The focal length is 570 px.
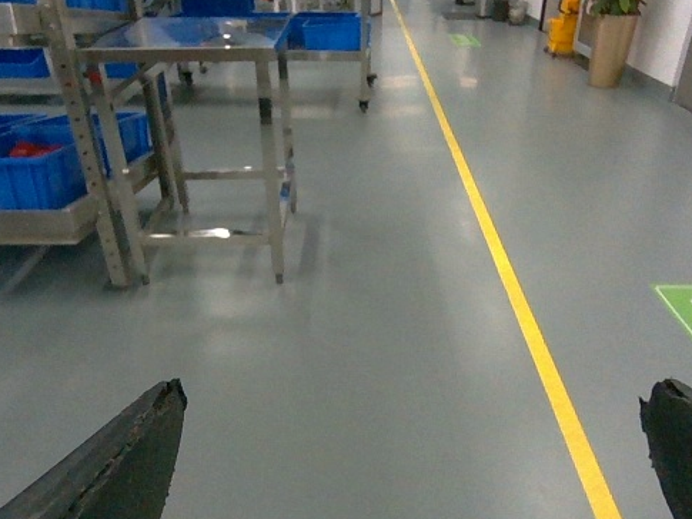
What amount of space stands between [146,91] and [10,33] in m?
0.802

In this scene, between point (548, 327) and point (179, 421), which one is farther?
point (548, 327)

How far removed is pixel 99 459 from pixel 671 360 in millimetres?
1843

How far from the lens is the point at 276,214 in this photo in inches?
72.80

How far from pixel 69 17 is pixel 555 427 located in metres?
1.661

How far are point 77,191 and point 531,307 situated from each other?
1.489 m

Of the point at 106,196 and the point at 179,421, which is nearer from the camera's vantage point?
the point at 179,421

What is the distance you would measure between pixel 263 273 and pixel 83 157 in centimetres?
68.8

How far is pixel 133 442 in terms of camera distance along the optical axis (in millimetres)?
81

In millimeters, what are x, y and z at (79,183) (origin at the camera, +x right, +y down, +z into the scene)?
(-840, -240, 1824)

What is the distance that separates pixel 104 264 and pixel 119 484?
2.217m

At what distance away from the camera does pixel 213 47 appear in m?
1.586

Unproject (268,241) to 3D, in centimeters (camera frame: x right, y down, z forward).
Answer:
(-25.4, -5.8, 190.0)

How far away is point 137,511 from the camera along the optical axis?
83 mm

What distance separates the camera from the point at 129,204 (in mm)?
1848

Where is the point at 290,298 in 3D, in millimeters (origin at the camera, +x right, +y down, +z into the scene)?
(-184, 131, 1902)

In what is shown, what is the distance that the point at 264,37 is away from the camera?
67.91 inches

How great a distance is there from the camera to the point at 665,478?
9.3 centimetres

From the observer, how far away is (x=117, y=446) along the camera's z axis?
3.13 inches

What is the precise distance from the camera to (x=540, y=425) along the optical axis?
1405 millimetres
